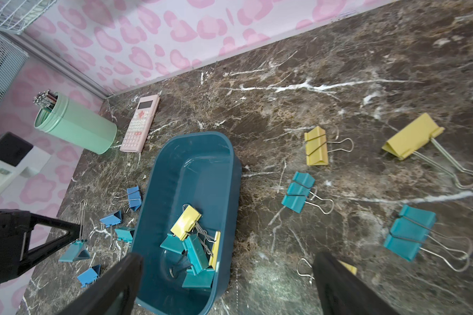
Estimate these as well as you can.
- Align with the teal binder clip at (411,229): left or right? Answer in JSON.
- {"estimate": "right"}
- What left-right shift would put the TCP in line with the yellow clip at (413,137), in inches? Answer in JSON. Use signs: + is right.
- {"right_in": 8.7}
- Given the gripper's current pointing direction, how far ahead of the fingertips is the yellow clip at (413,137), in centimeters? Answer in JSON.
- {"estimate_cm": 14.1}
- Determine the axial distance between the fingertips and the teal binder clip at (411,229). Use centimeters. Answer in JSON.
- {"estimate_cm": 7.8}
